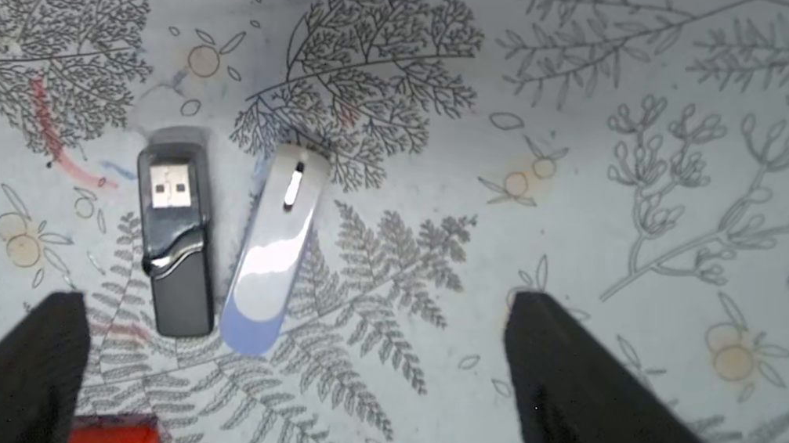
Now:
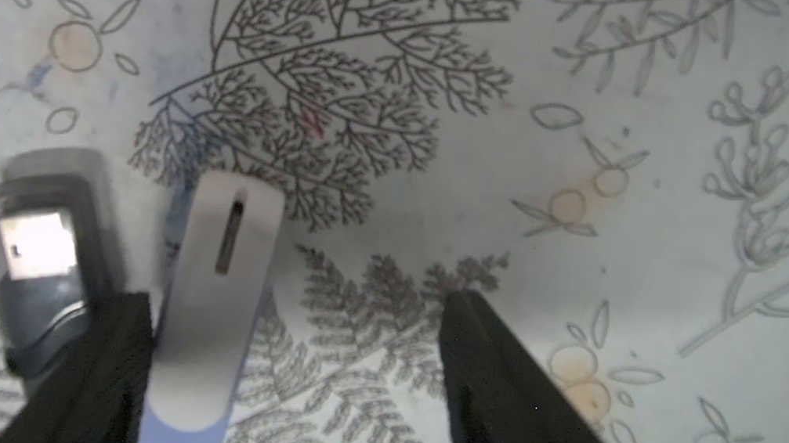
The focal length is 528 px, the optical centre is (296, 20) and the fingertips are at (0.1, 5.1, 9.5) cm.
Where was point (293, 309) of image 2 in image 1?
[330, 247]
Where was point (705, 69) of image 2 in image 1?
[603, 94]
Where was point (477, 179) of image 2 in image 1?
[454, 161]
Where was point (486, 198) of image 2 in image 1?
[461, 175]
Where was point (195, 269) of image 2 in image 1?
[270, 207]
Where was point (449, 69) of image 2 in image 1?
[436, 86]
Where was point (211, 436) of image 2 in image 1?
[273, 325]
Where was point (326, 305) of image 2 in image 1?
[352, 246]
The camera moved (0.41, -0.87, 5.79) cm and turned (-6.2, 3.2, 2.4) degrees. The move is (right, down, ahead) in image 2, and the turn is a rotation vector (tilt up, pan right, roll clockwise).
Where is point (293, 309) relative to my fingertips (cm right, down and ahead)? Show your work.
Same point in image 1: (330, 247)
Lens distortion: small
With the camera's turn undone = (330, 247) rotated by (6.2, -3.2, -2.4) degrees = (308, 181)
Parallax in y = 181 - 309 = -128 px
Pixels from centre = 181 - 20 = 161 px
Depth = (focal length * move down - pixels from centre * move ahead) / parallax = (528 * (-0.87) - 161 * 5.79) / (-128) = (-459.36 - 932.19) / (-128) = -1391.55 / (-128) = 10.9 cm
Right of the camera ≈ -0.1 cm
Down from the camera ≈ 5.6 cm
Offset = (right, down, depth) - fingertips = (-0.1, 5.6, 10.9) - (0.1, 5.1, 9.5) = (-0.2, 0.5, 1.4) cm
Between the fingers? maybe
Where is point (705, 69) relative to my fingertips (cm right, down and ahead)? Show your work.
Same point in image 1: (603, 94)
Lens distortion: small
With the camera's turn undone = (603, 94) rotated by (6.2, -3.2, -2.4) degrees = (564, 23)
Parallax in x = 564 - 705 = -141 px
Pixels from centre = 564 - 296 = 268 px
Depth = (focal length * move right - pixels from centre * move ahead) / parallax = (528 * 0.41 - 268 * 5.79) / (-141) = (216.48 - 1551.72) / (-141) = -1335.24 / (-141) = 9.5 cm
Right of the camera = (x - centre x) * depth / focal length = (705 - 296) * 9.5 / 528 = 7.4 cm
Down from the camera = (y - centre y) * depth / focal length = (69 - 20) * 9.5 / 528 = 0.9 cm
Offset = (right, down, depth) - fingertips = (7.4, 0.9, 9.5) - (0.1, 5.1, 9.5) = (7.3, -4.2, 0.0) cm
Between the fingers? no
